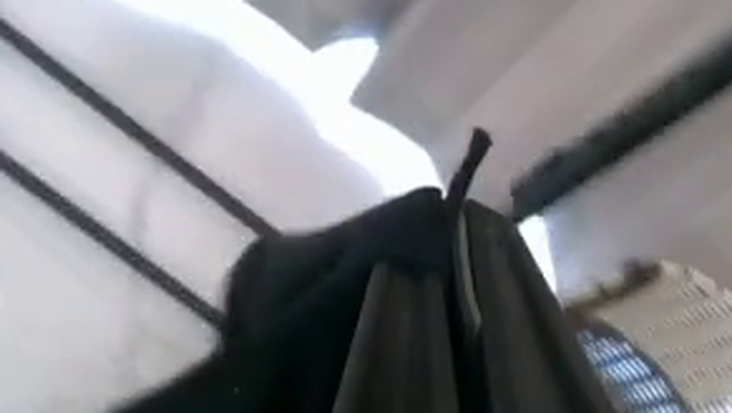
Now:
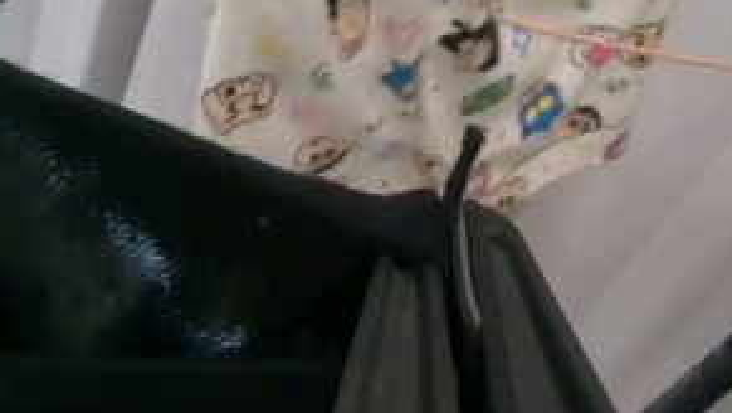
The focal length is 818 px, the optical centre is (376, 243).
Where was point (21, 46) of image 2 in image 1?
out of view
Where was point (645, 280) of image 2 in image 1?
out of view
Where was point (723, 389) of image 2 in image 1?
out of view
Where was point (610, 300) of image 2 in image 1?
out of view
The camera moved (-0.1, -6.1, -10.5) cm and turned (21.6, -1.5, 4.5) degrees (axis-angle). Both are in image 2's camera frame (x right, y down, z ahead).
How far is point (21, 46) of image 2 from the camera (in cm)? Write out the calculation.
Same point in image 1: out of view, so can't triangulate
Estimated depth ≈ 120.9 cm
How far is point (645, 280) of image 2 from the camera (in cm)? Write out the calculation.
Same point in image 1: out of view, so can't triangulate
Estimated depth ≈ 94.0 cm
